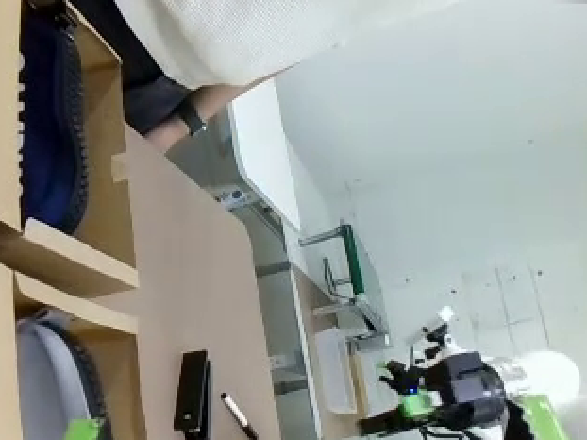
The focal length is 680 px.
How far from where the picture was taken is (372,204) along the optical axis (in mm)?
4027

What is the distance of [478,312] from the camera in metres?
3.66

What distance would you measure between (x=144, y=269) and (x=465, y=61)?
2.79m

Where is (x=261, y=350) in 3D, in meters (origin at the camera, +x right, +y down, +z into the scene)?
(-0.058, 0.237, 1.232)

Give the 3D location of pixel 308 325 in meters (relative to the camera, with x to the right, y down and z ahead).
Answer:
(0.052, 0.361, 2.323)

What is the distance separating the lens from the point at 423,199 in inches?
156.46

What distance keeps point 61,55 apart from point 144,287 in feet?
1.10

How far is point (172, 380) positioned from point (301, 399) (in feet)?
4.80

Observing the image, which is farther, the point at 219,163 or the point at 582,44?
the point at 582,44

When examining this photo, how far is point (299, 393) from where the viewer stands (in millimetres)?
2226

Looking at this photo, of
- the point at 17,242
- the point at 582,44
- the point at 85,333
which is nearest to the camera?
the point at 17,242

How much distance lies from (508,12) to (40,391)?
297.6cm

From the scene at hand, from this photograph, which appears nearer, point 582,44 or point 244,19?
point 244,19

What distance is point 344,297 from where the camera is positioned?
9.102 ft

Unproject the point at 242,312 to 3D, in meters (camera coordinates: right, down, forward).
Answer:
(-0.089, 0.161, 1.185)

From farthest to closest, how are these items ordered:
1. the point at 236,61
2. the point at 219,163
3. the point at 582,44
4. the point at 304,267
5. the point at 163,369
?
the point at 582,44
the point at 304,267
the point at 219,163
the point at 236,61
the point at 163,369

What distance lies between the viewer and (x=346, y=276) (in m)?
2.92

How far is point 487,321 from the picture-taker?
3633mm

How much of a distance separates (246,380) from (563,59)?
2.85m

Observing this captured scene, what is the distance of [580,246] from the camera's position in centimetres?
368.2

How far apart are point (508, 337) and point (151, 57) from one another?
10.155ft

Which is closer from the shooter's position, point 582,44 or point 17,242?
point 17,242

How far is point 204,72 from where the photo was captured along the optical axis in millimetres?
961
